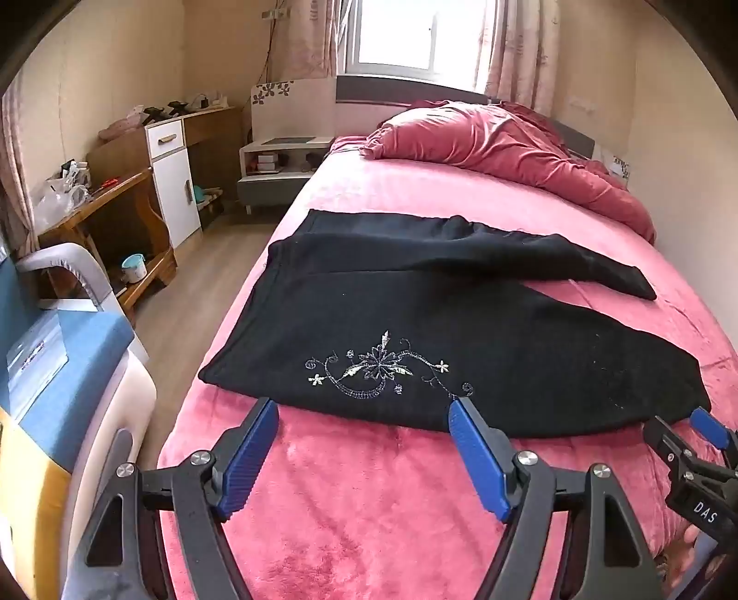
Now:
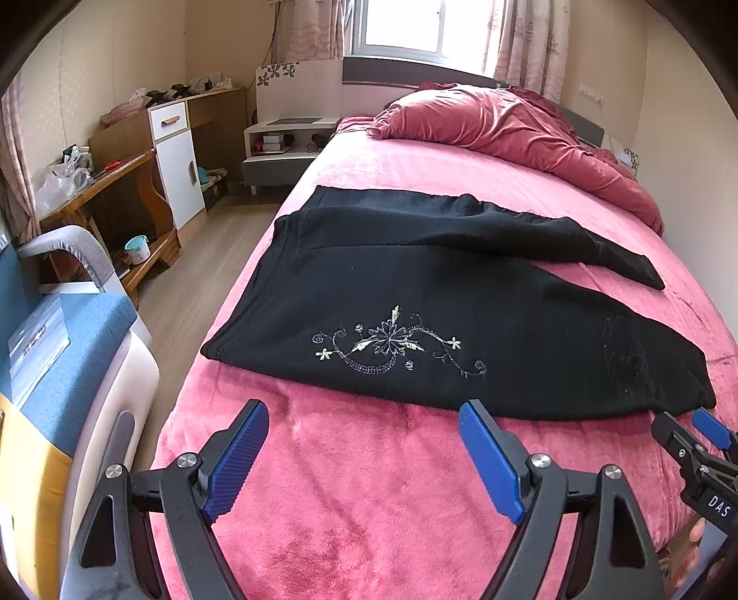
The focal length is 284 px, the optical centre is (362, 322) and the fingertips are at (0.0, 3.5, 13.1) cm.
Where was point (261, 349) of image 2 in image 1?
[257, 374]
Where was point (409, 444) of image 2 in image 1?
[399, 465]
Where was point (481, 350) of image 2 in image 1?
[469, 372]
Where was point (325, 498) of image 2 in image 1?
[320, 516]
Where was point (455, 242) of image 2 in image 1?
[444, 266]
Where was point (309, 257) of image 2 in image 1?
[303, 283]
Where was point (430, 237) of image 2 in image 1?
[420, 262]
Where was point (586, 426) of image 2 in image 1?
[575, 441]
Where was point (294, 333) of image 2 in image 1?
[288, 359]
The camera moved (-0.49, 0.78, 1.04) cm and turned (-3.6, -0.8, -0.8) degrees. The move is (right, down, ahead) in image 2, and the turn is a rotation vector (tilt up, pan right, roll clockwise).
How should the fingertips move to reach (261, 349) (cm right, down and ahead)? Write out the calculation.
Same point in image 1: (257, 374)
Lens distortion: small
Corrected for the turn = (257, 374) rotated by (3.6, 0.8, 0.8) degrees = (262, 354)
Shift in y = 354 − 349 = 5 px, too small to triangulate
Estimated depth ≈ 24.5 cm
Right of the camera ≈ -9.2 cm
Down from the camera ≈ 2.5 cm
Offset = (right, down, depth) − fingertips = (-9.2, 2.5, 24.5) − (0.0, 3.5, 13.1) = (-9.2, -1.0, 11.4) cm
Between the fingers? no
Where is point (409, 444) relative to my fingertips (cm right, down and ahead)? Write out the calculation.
Same point in image 1: (399, 465)
Lens distortion: too large to triangulate
Estimated depth ≈ 20.7 cm
Right of the camera ≈ 3.7 cm
Down from the camera ≈ 9.6 cm
Offset = (right, down, depth) − fingertips = (3.7, 9.6, 20.7) − (0.0, 3.5, 13.1) = (3.7, 6.1, 7.6) cm
Between the fingers? no
